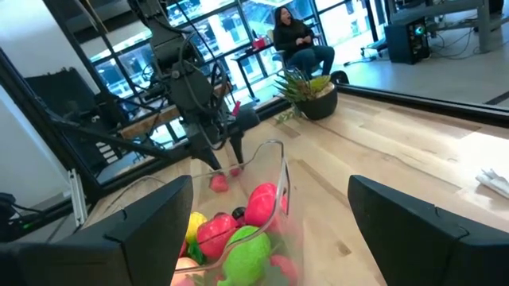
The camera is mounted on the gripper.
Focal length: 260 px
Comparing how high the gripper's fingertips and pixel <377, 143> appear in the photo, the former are lower.
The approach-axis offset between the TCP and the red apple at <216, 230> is 0.152 meters.
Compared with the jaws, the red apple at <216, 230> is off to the left.
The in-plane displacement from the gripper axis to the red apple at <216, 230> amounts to 0.053 meters to the left and 0.148 meters down.
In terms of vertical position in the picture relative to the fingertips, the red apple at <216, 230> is further down.
